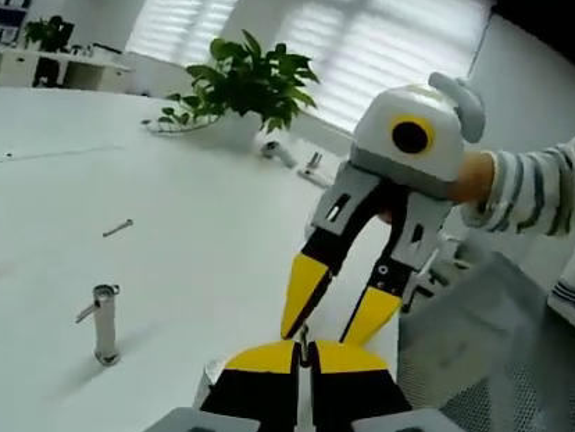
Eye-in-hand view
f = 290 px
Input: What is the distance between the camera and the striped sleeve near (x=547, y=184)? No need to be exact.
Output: 22 cm
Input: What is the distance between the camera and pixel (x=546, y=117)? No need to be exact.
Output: 163 cm
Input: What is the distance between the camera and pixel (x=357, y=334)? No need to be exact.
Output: 14 cm
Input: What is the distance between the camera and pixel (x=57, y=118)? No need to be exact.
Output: 50 cm
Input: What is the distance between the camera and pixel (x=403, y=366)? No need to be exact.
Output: 30 cm
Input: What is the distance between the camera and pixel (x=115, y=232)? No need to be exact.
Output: 29 cm
